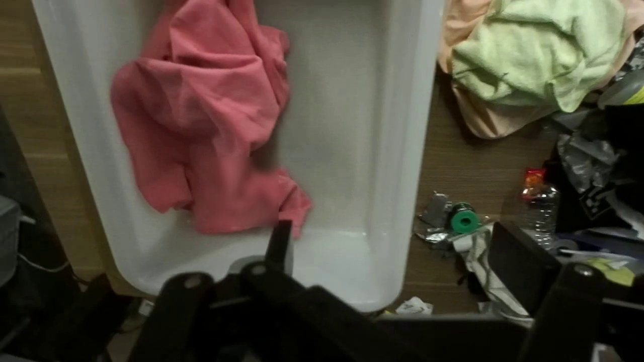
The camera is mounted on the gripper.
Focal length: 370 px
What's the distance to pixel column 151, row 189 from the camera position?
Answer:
It's 0.349 m away.
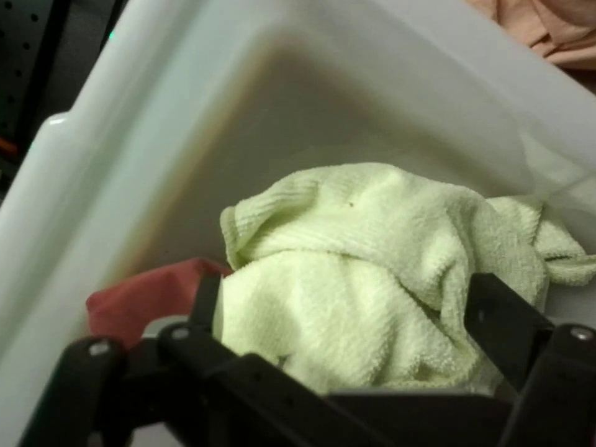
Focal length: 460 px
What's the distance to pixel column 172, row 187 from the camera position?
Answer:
It's 0.240 m away.
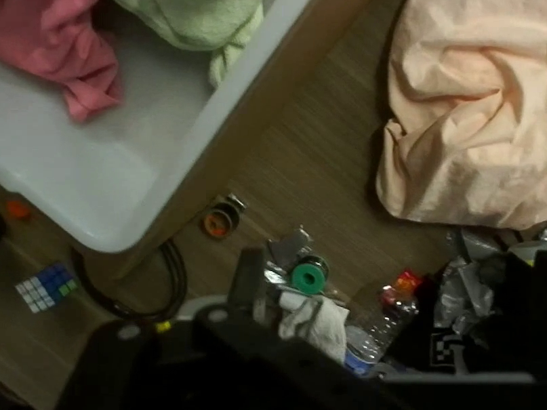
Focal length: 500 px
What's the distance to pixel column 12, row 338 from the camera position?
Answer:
It's 1.027 m away.
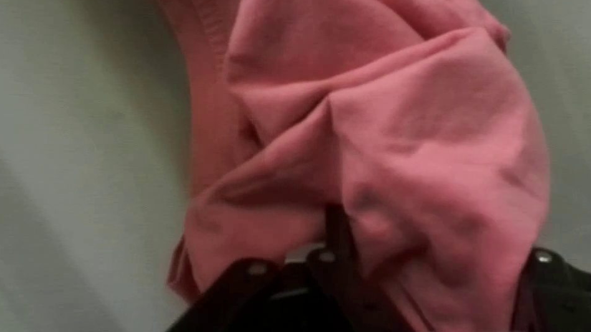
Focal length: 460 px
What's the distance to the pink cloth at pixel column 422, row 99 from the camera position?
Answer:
It's 0.131 m away.
